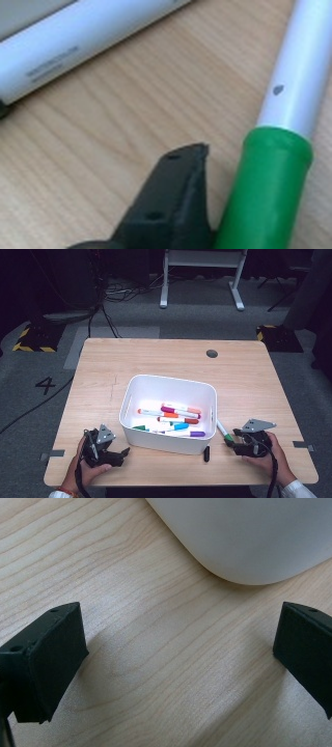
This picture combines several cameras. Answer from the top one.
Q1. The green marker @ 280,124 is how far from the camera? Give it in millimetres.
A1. Roughly 104 millimetres from the viewpoint.

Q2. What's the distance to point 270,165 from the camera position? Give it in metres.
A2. That's 0.098 metres.

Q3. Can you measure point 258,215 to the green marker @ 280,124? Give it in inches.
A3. roughly 1.1 inches

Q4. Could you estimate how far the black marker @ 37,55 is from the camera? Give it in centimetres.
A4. I'd estimate 12.5 centimetres.

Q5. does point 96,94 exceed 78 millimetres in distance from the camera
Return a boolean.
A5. True

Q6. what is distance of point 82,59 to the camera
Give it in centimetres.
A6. I'd estimate 13.2 centimetres.

